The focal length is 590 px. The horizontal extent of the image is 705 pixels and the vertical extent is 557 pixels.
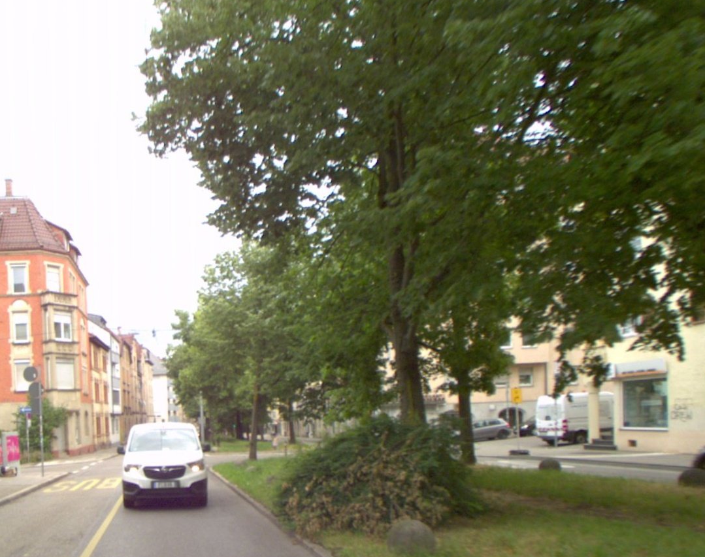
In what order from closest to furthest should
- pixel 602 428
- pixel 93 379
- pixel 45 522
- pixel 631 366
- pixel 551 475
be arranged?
pixel 45 522
pixel 551 475
pixel 631 366
pixel 602 428
pixel 93 379

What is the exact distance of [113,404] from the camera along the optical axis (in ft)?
184

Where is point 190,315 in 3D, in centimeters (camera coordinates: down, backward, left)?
(189, -4012, 1078)

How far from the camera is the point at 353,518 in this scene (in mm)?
7776

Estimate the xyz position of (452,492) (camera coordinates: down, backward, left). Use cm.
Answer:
(272, -811, -128)

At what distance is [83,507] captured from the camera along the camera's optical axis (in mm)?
11759

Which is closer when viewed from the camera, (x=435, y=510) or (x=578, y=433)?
(x=435, y=510)

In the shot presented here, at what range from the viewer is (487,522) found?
8.52 metres

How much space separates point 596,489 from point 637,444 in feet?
58.2

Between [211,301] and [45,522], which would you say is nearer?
[45,522]

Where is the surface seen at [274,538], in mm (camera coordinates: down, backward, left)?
(3713, -8374, 1035)

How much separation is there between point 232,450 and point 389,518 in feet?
92.6

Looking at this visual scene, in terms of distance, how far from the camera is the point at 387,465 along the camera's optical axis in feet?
27.4

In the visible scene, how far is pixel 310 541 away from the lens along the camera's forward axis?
7141 mm

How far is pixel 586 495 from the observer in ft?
35.9

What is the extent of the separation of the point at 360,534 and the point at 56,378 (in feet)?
108

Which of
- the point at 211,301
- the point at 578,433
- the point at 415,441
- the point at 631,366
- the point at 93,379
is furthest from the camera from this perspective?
the point at 93,379

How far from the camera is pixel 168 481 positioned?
11.6m

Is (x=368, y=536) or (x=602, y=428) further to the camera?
(x=602, y=428)

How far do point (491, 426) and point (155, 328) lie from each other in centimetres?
2371

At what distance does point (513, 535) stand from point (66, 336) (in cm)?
3501

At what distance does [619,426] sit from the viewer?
2811cm

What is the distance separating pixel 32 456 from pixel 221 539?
28.8 m
